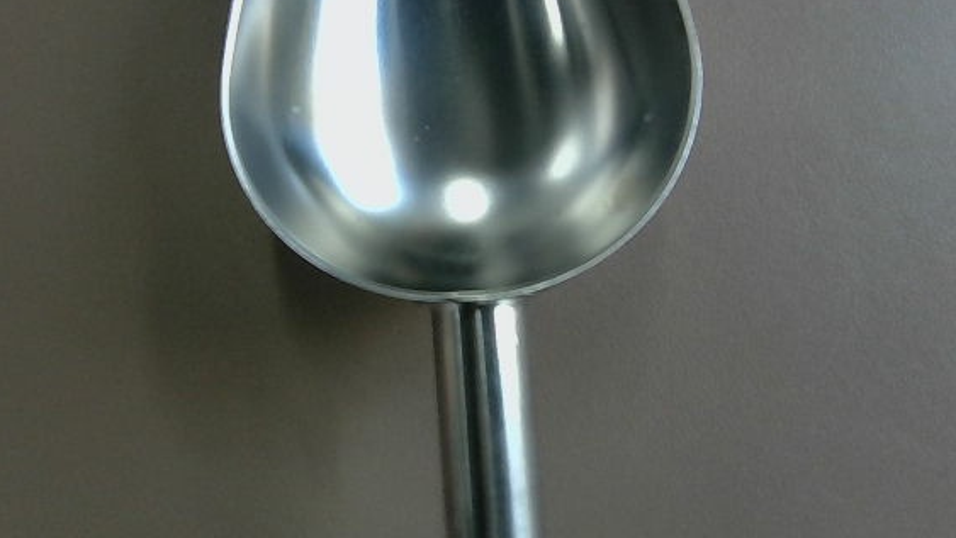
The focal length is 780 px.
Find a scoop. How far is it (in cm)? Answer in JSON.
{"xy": [462, 68], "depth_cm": 18.4}
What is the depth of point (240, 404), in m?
0.197
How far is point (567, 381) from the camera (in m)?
0.194
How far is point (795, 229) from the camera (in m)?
0.195
